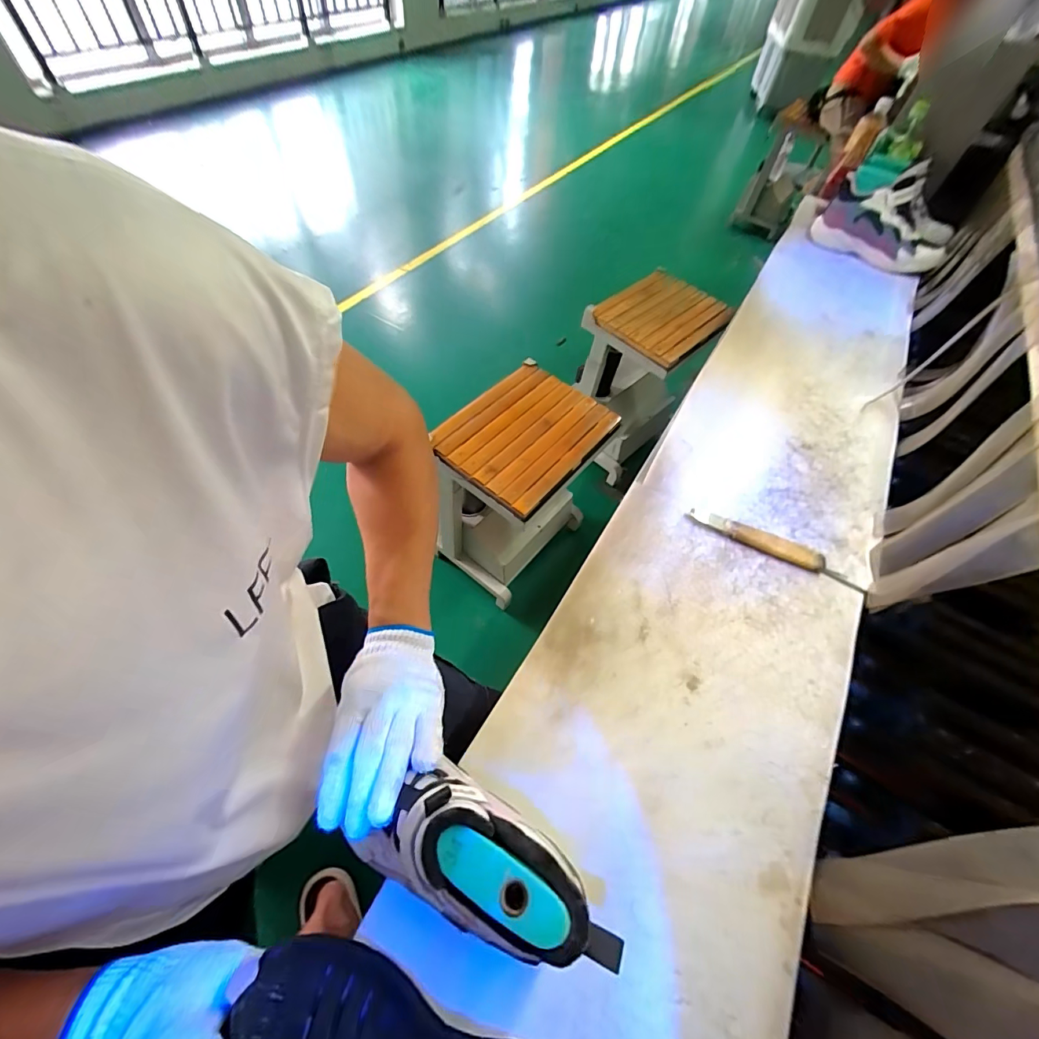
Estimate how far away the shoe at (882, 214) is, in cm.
96.5
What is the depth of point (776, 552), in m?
0.540
